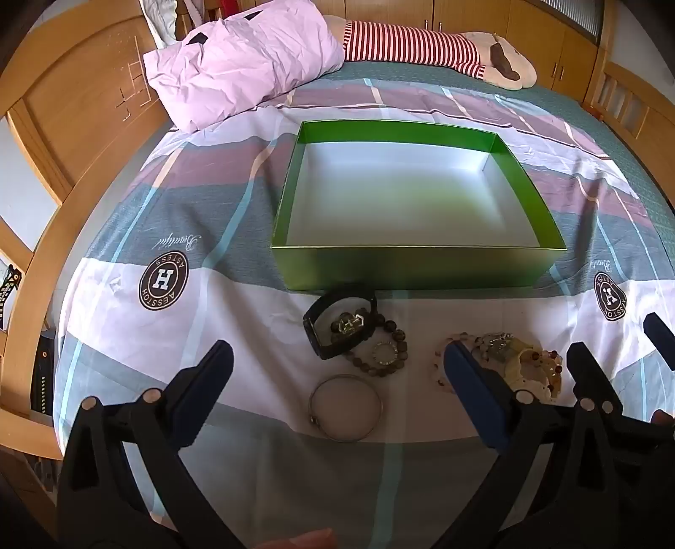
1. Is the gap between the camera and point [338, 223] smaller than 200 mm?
No.
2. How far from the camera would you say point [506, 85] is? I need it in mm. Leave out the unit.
599
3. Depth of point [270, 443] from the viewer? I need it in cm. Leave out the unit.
17.4
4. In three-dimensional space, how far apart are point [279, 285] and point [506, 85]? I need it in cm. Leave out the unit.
100.1
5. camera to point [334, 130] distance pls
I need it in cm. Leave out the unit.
30.2
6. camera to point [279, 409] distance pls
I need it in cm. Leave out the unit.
19.0
